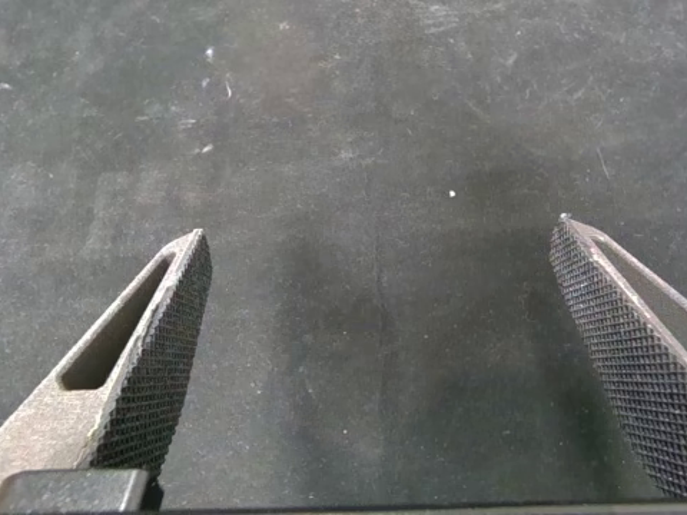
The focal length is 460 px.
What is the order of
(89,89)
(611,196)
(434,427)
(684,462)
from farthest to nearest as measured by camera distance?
(89,89), (611,196), (434,427), (684,462)

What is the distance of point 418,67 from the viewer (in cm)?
22.1

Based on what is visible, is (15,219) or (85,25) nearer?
(15,219)

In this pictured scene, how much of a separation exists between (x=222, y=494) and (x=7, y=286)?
0.130 metres

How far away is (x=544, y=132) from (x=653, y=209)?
2.11 inches

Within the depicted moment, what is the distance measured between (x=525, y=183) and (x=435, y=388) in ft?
0.302

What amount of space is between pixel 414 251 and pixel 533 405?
0.234 feet

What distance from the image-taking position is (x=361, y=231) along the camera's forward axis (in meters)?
0.191

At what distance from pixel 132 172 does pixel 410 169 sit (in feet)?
0.417

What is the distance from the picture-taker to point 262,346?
179 mm

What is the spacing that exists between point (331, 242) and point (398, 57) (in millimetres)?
103

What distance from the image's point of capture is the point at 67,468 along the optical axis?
0.063 metres

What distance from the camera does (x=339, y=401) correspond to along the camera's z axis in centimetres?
17.0

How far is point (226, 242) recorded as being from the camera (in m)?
0.195

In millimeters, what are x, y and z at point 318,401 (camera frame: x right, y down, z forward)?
(-9, 53, 171)

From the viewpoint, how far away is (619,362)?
0.308 feet

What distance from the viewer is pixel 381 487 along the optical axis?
0.524ft

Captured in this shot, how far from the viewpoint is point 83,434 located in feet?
0.223

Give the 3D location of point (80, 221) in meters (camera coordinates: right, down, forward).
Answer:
(-0.118, -0.016, 0.207)

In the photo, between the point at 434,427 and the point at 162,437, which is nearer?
the point at 162,437

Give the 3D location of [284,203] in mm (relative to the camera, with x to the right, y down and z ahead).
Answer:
(-25, -23, 198)

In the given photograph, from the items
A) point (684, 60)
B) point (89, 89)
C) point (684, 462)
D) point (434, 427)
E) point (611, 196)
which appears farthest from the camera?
point (89, 89)

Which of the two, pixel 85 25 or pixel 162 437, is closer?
pixel 162 437
